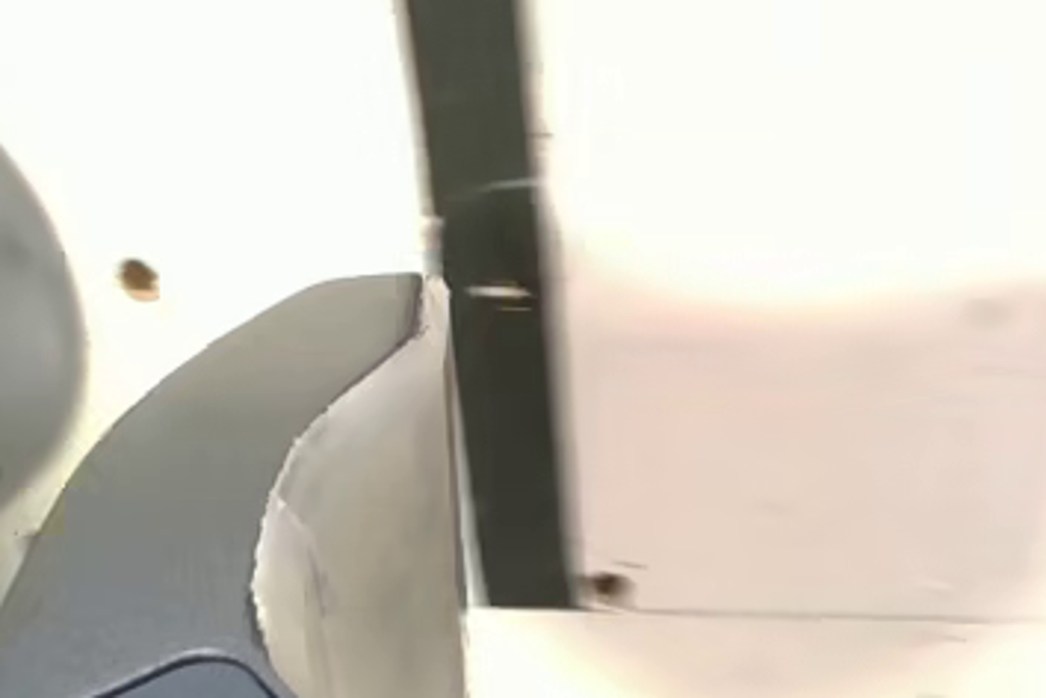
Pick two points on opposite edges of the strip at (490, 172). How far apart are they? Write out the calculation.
Physical size ≈ 1.8 cm
Endpoints: (425, 178), (539, 168)
Size in the image = √((539 - 425)² + (178 - 168)²) = 114 px
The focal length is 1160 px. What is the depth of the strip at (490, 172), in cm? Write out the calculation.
Distance = focal length · physical size / size in the image = 1160 · 1.8 / 114 = 18.3 cm
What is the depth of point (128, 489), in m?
0.088
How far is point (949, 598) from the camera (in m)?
0.210
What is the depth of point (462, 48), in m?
0.172
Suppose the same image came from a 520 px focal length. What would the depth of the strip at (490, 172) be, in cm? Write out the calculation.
Distance = focal length · physical size / size in the image = 520 · 1.8 / 114 = 8.2 cm
